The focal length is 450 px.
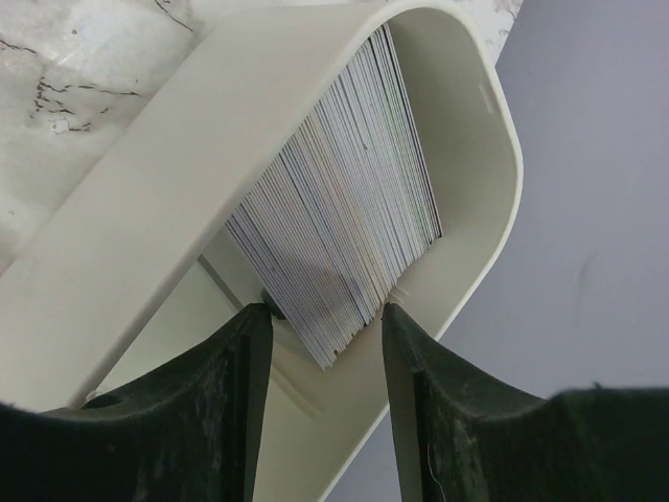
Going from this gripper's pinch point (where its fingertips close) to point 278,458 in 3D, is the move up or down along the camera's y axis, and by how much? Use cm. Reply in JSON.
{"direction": "down", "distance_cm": 5.6}

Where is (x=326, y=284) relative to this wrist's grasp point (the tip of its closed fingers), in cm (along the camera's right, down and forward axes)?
(0.0, -0.8, 0.5)

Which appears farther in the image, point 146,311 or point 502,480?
point 146,311

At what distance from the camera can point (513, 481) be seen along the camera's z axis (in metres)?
0.043

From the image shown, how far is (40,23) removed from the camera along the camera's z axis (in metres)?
0.123

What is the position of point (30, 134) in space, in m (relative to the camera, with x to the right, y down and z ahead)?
(-0.088, -0.034, 0.131)

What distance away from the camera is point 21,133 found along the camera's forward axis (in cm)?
13.0

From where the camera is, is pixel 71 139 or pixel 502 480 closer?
pixel 502 480

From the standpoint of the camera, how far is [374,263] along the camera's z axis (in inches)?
6.39

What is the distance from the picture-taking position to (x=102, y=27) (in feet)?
0.434

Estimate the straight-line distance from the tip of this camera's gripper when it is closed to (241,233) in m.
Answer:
0.040

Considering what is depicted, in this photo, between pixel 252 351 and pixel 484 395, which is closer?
pixel 484 395

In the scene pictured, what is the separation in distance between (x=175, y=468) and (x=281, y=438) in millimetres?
110

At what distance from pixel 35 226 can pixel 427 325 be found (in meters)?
0.132

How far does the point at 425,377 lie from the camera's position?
0.273 ft

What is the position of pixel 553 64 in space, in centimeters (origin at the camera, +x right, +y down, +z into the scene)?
(12.8, -10.9, 26.1)

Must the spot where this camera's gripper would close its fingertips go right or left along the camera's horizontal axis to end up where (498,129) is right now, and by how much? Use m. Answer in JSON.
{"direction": "right", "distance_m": 0.056}

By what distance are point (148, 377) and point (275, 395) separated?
0.318ft

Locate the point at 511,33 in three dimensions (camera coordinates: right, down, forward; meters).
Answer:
(0.107, -0.131, 0.271)

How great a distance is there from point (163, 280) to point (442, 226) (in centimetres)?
11.6

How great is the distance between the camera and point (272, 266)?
0.139m

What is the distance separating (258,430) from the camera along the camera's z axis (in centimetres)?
12.4

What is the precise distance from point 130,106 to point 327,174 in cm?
6.8

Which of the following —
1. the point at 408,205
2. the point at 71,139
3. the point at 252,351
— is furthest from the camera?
the point at 408,205

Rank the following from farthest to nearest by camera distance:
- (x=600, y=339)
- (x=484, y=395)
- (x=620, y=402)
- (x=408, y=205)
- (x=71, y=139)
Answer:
(x=600, y=339) > (x=408, y=205) > (x=71, y=139) > (x=484, y=395) > (x=620, y=402)

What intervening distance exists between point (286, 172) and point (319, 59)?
1.43 inches

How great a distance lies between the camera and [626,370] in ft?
0.728
